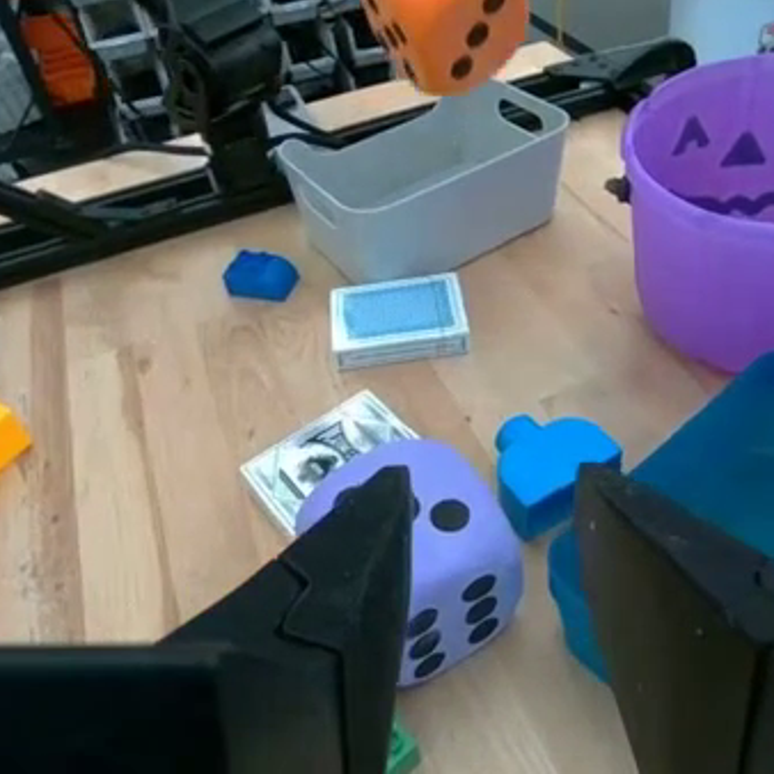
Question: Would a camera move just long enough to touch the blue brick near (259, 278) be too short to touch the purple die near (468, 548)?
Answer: No

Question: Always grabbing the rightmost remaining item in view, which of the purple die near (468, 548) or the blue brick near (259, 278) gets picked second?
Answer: The blue brick

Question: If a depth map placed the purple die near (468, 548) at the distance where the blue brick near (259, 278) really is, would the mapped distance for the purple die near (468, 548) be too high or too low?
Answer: Too high

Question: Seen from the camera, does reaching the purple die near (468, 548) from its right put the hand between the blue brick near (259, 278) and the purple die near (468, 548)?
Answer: No

